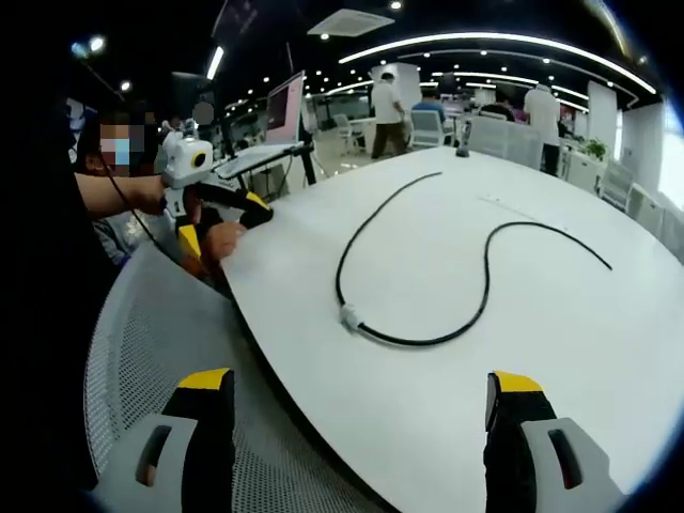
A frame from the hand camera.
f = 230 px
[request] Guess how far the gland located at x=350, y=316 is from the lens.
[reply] approximately 258 mm
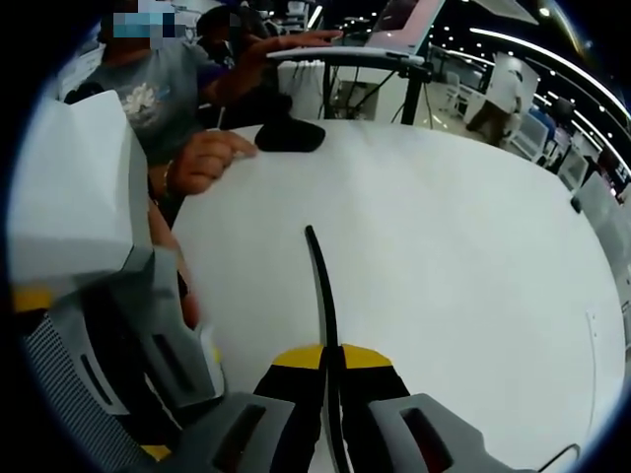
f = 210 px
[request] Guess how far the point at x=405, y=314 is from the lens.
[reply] approximately 139 mm
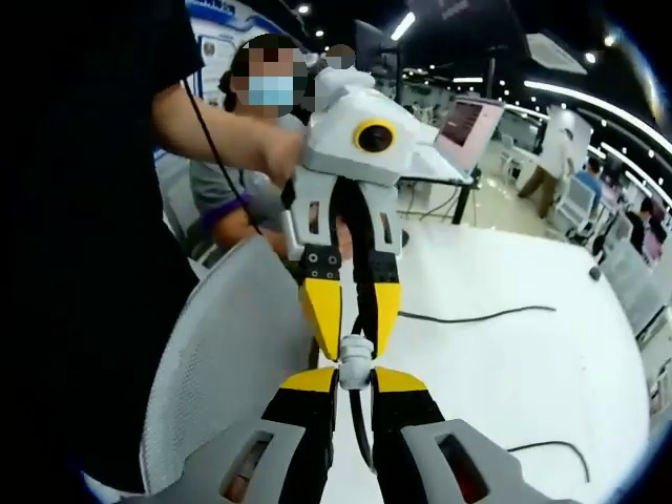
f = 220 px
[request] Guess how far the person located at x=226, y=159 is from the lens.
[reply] approximately 223 mm
